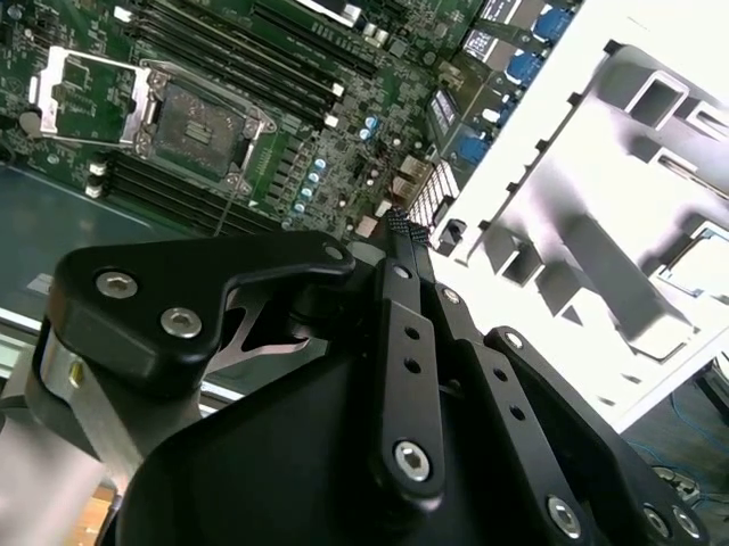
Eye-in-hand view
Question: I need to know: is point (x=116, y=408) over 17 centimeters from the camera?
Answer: No.

